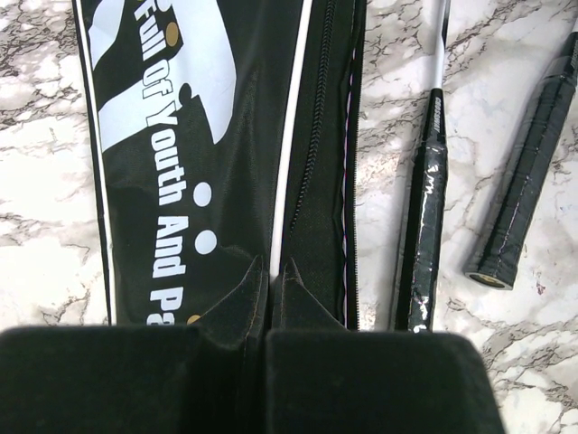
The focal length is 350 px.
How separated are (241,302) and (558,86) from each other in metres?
0.287

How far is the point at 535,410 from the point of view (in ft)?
0.818

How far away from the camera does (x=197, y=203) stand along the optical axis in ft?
0.600

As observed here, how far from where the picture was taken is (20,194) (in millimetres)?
224

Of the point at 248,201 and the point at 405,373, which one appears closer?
the point at 405,373

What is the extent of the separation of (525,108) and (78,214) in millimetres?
335

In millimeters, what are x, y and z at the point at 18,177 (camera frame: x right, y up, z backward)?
(-176, 28, -225)

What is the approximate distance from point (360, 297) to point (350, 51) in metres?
0.177

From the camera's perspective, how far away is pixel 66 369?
1.24 inches

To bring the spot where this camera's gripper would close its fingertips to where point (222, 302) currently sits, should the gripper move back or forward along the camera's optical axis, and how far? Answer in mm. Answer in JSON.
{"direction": "back", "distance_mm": 53}

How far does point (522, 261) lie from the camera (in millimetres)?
260

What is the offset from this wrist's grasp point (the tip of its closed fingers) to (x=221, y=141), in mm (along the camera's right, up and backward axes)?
(-28, 58, -26)

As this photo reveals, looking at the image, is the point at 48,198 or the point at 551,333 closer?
the point at 48,198

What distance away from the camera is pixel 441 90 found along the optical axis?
0.251m

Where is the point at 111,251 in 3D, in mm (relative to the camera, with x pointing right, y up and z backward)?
(-115, -19, -224)

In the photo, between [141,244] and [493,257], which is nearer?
[141,244]

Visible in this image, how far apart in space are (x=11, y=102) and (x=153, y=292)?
0.164 metres

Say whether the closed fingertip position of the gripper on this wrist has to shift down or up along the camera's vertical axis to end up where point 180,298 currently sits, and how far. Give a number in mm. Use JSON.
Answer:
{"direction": "down", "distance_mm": 21}

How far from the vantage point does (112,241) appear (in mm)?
224

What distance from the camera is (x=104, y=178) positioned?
22.9 centimetres

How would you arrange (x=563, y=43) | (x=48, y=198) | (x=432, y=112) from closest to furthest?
(x=48, y=198) < (x=432, y=112) < (x=563, y=43)

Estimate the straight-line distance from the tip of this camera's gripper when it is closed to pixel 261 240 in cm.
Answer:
1.2

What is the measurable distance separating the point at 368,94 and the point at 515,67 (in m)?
0.124

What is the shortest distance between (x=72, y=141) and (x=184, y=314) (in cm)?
14.5

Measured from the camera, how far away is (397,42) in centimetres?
26.7

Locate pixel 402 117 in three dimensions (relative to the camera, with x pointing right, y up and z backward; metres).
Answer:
(0.082, 0.076, -0.261)

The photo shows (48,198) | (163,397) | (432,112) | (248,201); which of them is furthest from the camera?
(432,112)
